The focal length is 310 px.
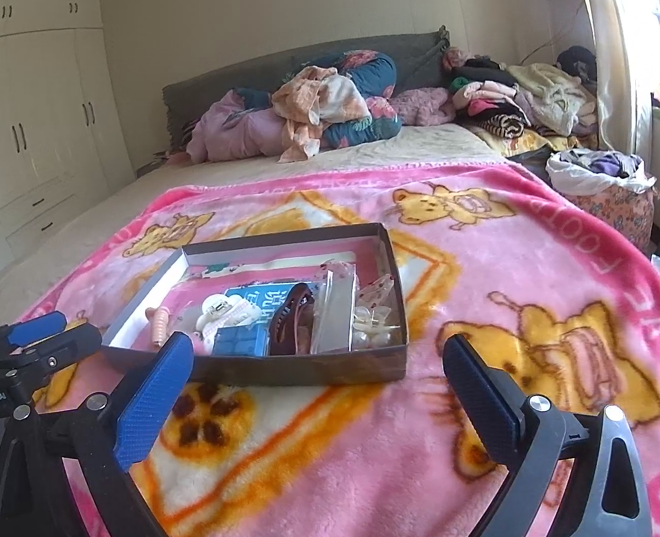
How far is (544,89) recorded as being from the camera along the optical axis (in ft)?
3.639

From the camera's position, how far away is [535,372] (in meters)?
0.198

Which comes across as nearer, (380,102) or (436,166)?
(436,166)

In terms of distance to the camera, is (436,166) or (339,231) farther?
(436,166)

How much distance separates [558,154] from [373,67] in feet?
3.231

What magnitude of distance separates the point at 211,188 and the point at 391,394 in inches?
32.07

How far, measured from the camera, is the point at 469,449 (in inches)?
6.50

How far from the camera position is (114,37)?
5.841 feet

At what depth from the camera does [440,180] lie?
60.9cm

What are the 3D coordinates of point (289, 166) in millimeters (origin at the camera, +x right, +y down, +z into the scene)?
(-140, -357, 1041)

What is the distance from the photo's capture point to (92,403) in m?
0.063

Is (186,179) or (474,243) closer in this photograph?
(474,243)

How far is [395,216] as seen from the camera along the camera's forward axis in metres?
0.505

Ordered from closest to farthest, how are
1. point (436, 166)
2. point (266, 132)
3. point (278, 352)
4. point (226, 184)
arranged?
point (278, 352) → point (436, 166) → point (226, 184) → point (266, 132)

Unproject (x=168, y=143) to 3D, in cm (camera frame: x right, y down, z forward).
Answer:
(-143.9, -110.2, 233.9)

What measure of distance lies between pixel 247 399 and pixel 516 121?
163.1 cm

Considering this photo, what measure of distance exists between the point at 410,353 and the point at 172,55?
9.399ft

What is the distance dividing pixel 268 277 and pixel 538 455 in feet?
1.204

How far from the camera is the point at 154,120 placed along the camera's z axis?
224.8cm

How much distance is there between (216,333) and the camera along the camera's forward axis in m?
0.245

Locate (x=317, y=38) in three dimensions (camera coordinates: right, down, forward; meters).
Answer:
(-0.073, -1.663, 1.803)

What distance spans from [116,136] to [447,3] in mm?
3109

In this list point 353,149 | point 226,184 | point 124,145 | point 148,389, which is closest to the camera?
point 148,389
